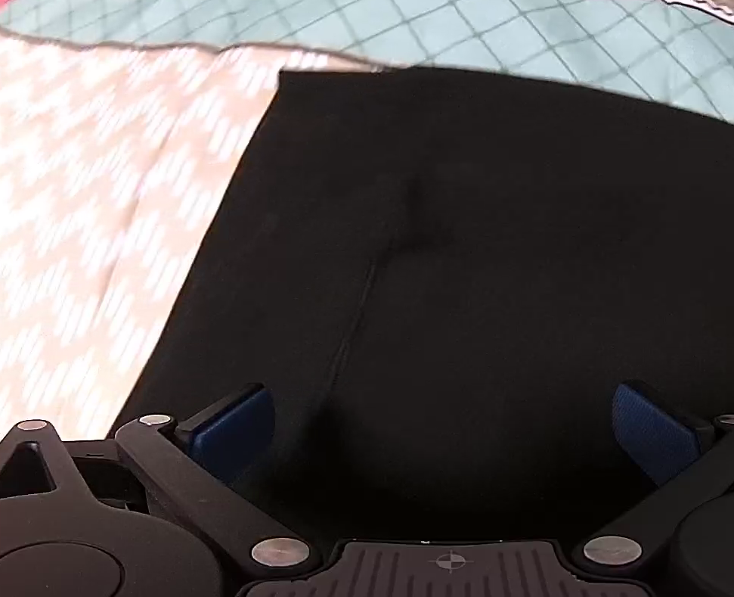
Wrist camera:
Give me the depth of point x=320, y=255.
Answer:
0.207 m
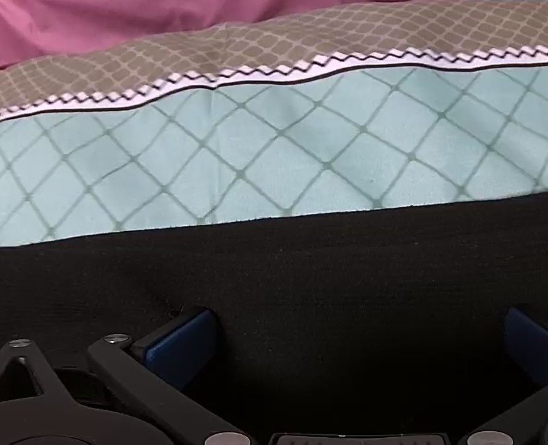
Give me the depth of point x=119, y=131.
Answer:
0.208 m
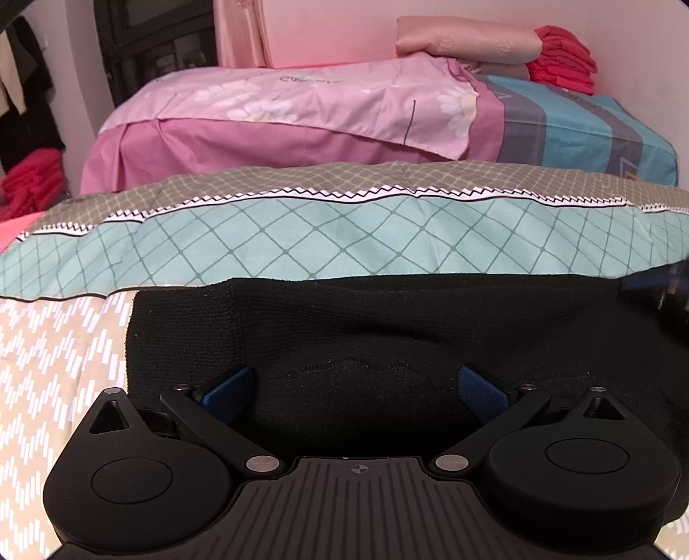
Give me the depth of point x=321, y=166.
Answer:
0.265 m
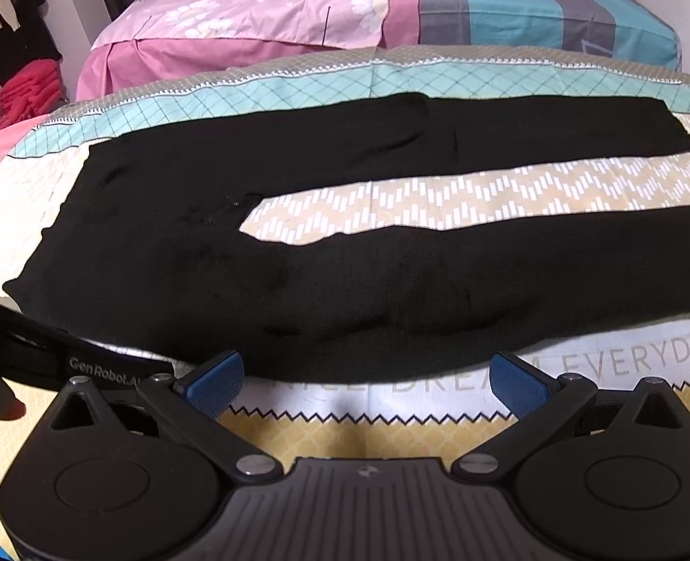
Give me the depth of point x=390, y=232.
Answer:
0.261 m
